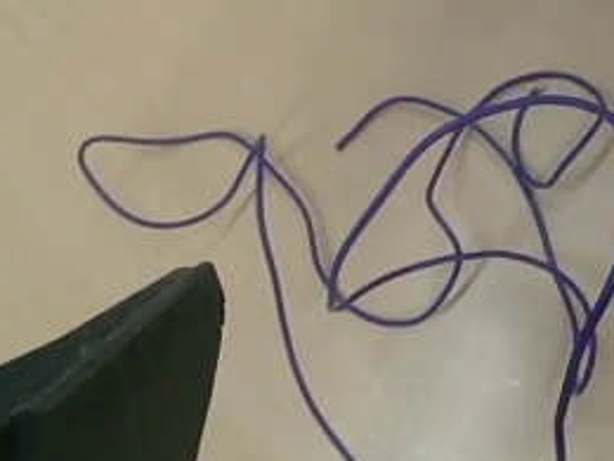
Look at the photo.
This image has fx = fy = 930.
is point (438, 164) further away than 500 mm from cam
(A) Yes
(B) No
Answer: (B) No
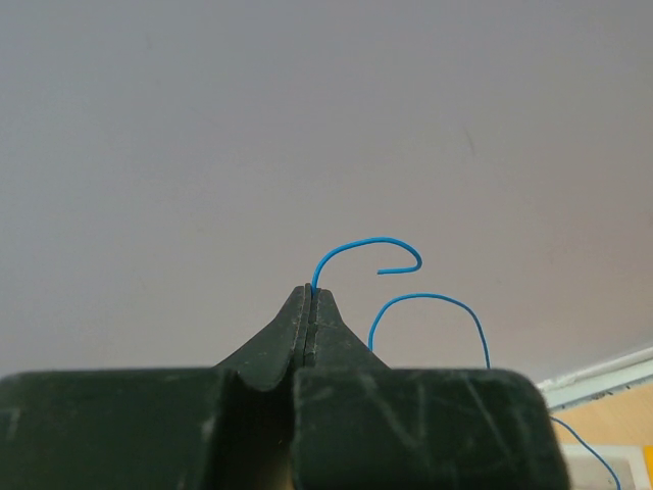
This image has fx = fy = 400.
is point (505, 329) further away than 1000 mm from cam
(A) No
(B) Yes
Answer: (A) No
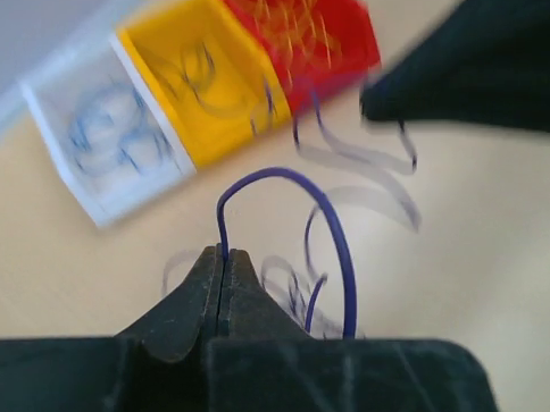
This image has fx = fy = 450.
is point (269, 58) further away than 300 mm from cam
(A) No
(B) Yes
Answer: (B) Yes
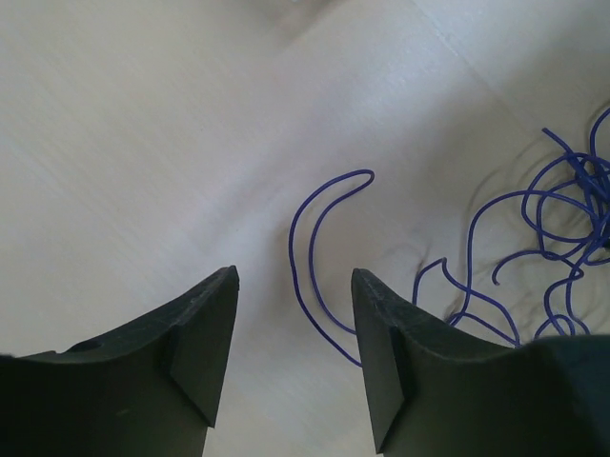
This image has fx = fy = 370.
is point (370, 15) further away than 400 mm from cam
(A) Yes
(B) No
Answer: (B) No
